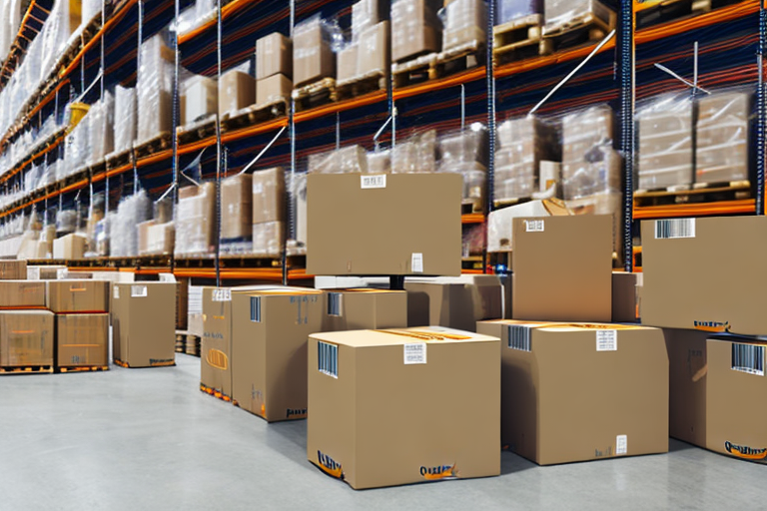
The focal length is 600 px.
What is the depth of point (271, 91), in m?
4.918
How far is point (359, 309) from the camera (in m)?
2.645
